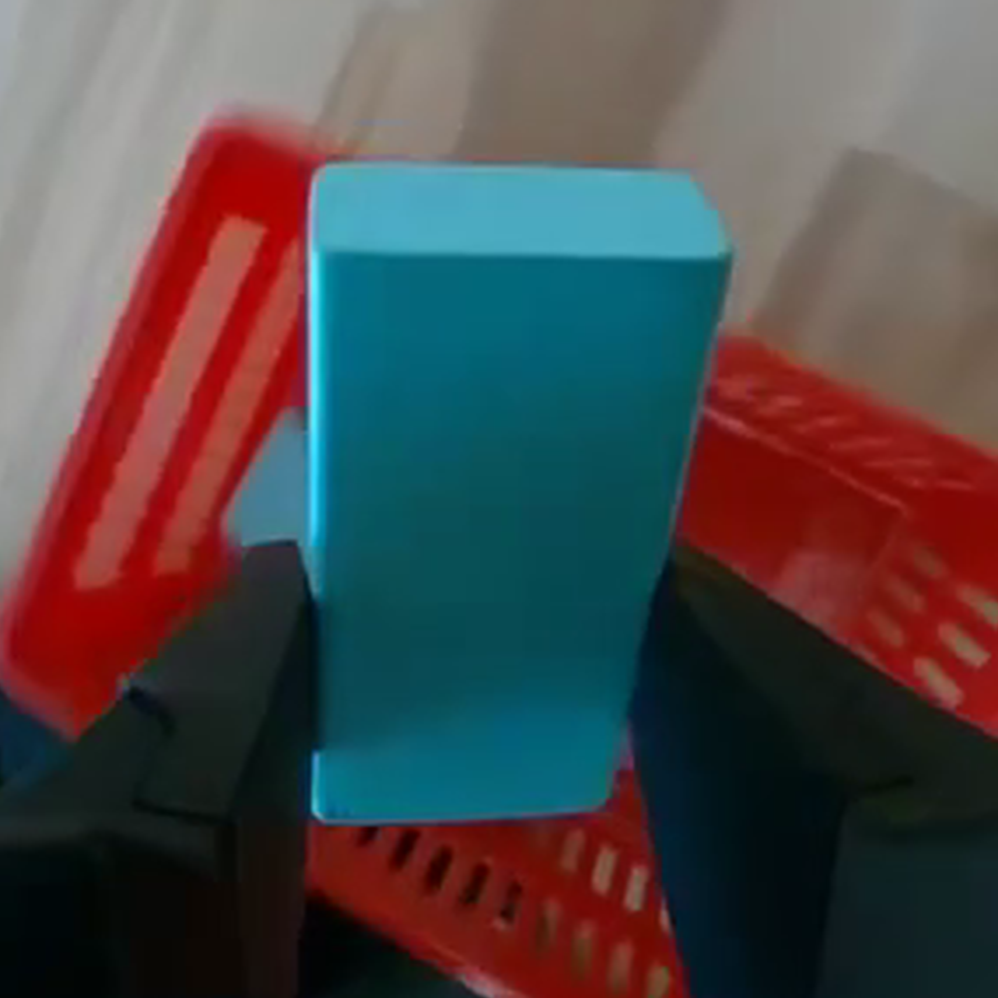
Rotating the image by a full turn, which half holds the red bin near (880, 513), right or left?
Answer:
right
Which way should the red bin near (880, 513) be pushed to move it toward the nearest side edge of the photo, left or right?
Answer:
right
